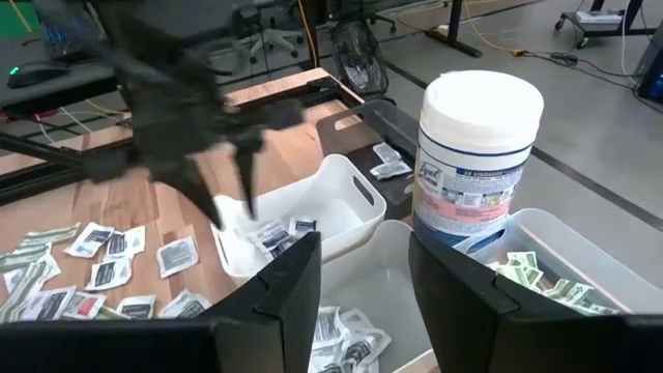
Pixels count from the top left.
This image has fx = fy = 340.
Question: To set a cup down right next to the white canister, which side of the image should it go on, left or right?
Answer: right

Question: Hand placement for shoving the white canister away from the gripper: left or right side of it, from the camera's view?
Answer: left

